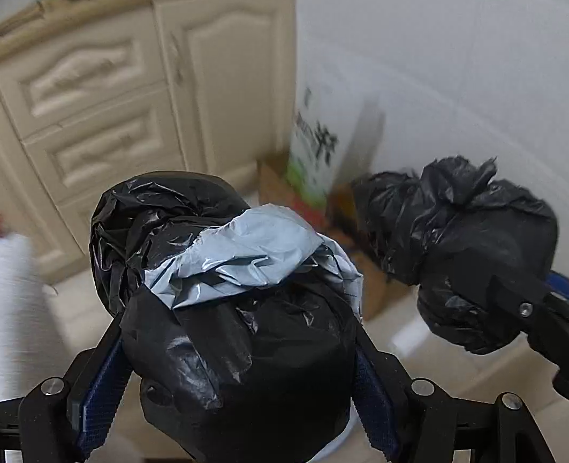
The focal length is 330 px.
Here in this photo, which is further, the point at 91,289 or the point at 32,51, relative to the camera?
the point at 91,289

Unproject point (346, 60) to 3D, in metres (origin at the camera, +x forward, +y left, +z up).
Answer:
(0.788, -0.176, 0.445)

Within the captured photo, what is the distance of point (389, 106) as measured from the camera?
0.76 metres

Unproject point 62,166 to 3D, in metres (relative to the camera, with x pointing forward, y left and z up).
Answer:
(0.706, 0.562, 0.170)

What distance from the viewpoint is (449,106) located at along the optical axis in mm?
620

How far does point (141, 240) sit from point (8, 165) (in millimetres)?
793

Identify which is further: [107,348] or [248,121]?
[248,121]

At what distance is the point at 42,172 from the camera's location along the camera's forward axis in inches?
26.48

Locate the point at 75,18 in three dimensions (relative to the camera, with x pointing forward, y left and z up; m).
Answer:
(0.499, 0.426, 0.466)

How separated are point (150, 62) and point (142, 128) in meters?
0.18

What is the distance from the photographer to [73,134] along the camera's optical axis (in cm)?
67.3

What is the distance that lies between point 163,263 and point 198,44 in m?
0.82

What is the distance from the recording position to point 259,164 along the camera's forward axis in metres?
1.10

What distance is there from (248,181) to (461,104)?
2.594ft

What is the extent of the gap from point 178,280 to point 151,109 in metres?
0.82

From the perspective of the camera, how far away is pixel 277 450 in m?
0.09

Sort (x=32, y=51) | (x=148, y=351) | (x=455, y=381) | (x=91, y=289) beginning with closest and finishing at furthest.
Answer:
1. (x=148, y=351)
2. (x=32, y=51)
3. (x=455, y=381)
4. (x=91, y=289)

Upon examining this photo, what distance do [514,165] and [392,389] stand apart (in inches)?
26.45

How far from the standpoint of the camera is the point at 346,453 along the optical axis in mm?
656

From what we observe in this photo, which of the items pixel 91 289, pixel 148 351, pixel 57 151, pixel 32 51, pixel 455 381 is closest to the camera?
pixel 148 351

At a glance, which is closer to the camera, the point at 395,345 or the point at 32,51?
the point at 32,51

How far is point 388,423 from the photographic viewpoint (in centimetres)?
7.0

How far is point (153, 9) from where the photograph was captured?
23.66 inches
